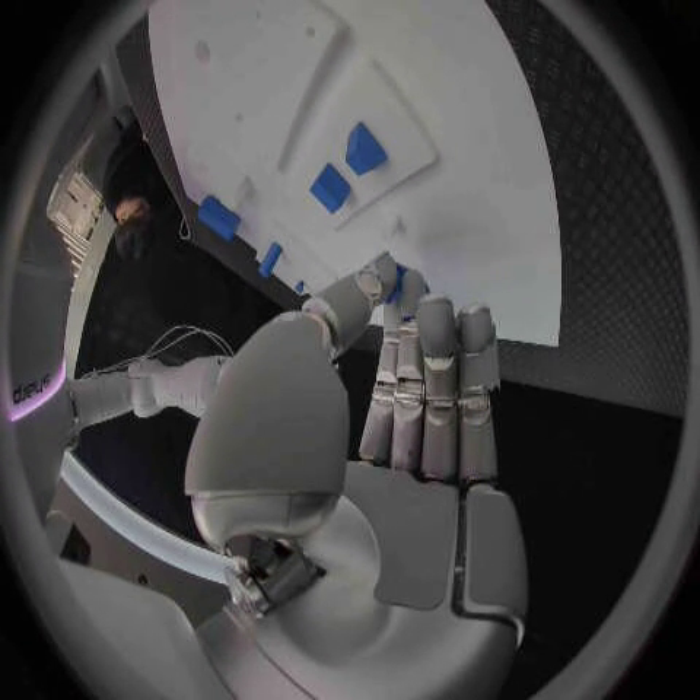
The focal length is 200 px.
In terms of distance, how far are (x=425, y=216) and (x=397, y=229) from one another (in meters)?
0.02

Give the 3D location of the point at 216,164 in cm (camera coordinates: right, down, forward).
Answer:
(-13.4, -14.8, 13.5)

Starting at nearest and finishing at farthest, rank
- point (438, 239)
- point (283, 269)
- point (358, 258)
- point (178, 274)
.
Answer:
point (438, 239)
point (358, 258)
point (283, 269)
point (178, 274)

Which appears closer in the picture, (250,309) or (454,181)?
(454,181)

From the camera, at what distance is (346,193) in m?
0.11

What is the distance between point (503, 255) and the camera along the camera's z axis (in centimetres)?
10.1

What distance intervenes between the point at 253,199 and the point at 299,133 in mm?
117

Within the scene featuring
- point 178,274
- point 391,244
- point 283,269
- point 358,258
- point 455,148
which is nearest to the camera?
point 455,148

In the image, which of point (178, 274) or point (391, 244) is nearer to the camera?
point (391, 244)

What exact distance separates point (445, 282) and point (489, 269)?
0.04 m

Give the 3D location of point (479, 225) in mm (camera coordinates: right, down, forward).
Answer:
(78, -61, 96)

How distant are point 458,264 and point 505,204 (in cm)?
5.8

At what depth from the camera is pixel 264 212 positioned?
7.82 inches

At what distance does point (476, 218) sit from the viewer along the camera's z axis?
9.4 cm

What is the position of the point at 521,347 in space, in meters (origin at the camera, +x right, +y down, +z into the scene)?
(0.179, -0.002, 0.162)

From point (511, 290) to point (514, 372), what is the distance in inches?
5.48

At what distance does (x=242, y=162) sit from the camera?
136 mm

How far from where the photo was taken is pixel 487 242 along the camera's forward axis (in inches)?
4.03

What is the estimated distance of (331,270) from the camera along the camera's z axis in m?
0.24

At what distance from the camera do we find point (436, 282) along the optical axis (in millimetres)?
164

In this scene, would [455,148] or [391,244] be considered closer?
[455,148]

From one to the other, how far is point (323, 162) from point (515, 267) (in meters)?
0.14

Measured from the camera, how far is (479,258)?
11.7cm
